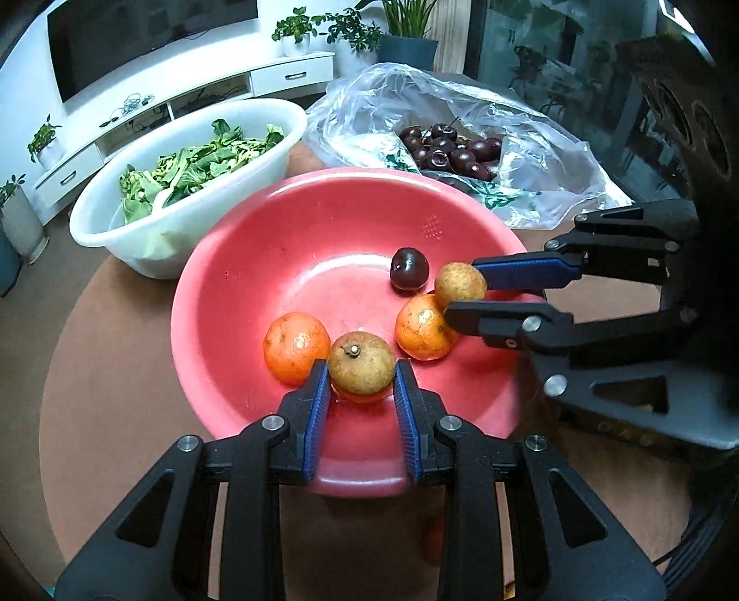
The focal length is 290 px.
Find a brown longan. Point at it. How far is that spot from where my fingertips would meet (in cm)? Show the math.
Where the fingertips would meet: at (363, 376), depth ≈ 13.1 cm
Brown longan: at (360, 363), depth ≈ 12.1 cm
Forward = object depth - fingertip depth = 12.1 - 13.1 = -1.0 cm
Right of the fingertips ≈ -0.1 cm
Down from the fingertips ≈ -0.8 cm
Total distance = √(forward² + right² + down²) = √((-1.0)² + (-0.1)² + (-0.8)²) = 1.3 cm
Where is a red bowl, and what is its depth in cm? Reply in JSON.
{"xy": [287, 221], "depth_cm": 18.9}
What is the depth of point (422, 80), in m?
0.216
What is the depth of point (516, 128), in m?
0.229
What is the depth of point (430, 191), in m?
0.183
